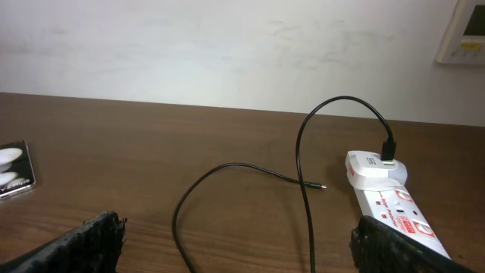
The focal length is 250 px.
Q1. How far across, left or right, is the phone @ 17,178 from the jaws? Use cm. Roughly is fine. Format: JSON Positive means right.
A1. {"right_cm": -34}

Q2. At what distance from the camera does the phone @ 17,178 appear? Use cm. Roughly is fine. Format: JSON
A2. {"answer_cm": 37}

